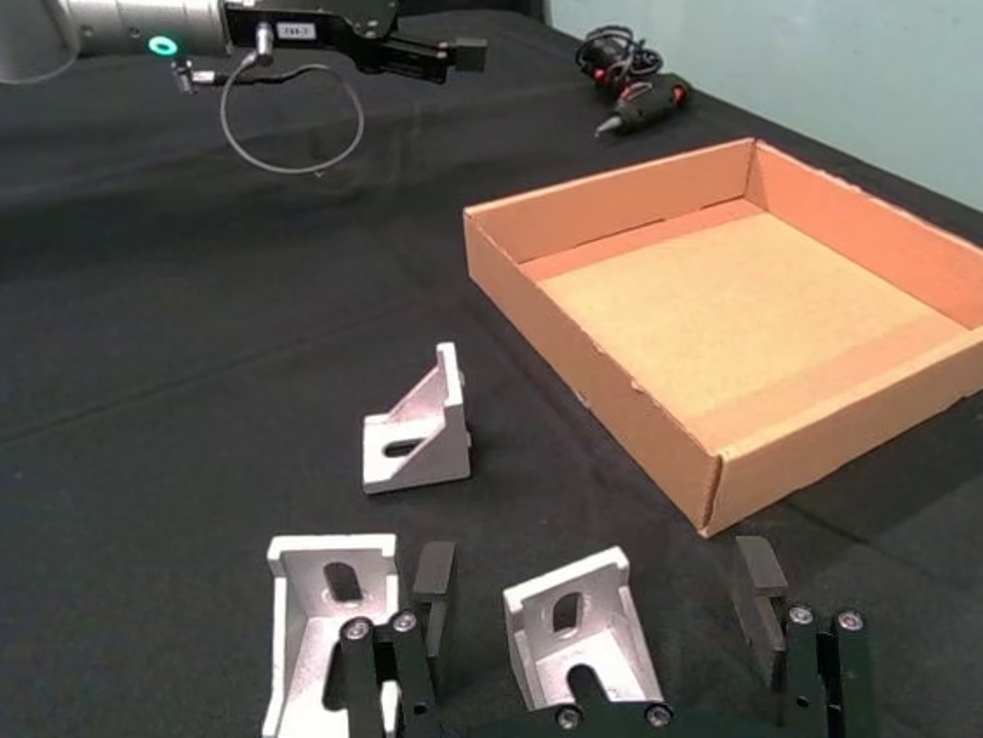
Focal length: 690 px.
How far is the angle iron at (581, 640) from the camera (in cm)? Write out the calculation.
True size ≈ 3.7 cm
Opposite edges: (511, 658), (641, 625)
Size in the image = sqrt((641 - 511)^2 + (658 - 625)^2) = 134 px
Depth = focal length * true size / size in the image = 690 * 3.7 / 134 = 19.1 cm
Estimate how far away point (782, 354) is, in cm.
32.4
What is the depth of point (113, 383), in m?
0.31
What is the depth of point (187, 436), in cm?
28.1
